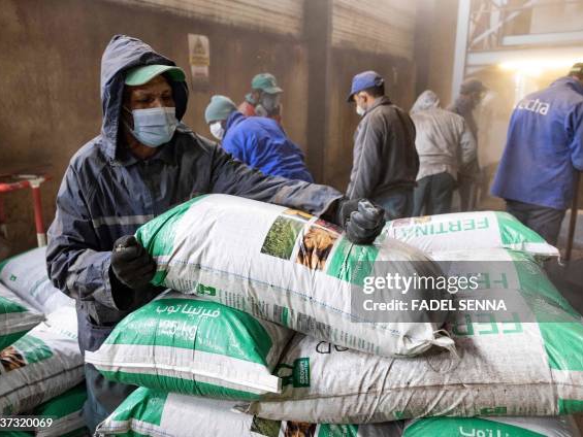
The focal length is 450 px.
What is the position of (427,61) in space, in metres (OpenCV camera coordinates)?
(2.99, -3.45, 9.79)

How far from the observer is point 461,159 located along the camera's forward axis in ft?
14.9

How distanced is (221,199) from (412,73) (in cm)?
930

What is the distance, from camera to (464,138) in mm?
4427

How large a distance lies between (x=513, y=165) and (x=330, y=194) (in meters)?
2.43

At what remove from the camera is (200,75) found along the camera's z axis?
16.4 ft

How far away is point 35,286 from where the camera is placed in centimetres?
240

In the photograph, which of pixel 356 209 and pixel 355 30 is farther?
pixel 355 30

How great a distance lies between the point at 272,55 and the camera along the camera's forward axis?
5.97m

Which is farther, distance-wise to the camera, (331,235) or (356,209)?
(356,209)

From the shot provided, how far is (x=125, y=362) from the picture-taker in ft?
4.37

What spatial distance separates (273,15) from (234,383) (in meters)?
5.67

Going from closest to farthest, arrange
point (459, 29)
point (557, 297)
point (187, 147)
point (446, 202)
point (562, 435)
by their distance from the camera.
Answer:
1. point (562, 435)
2. point (557, 297)
3. point (187, 147)
4. point (446, 202)
5. point (459, 29)

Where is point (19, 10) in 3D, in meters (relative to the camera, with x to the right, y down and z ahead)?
(-1.97, -1.51, 3.25)

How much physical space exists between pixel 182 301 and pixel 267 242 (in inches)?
14.0

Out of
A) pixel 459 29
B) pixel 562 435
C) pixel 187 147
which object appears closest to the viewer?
pixel 562 435

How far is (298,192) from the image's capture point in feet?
5.50

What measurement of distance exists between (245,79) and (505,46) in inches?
157

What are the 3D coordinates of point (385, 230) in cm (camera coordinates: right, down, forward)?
(40, 5, 189)

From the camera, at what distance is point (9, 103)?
10.7ft

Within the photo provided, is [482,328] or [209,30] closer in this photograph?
[482,328]

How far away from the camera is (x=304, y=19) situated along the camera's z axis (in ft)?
21.5

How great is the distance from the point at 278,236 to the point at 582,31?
6670 millimetres
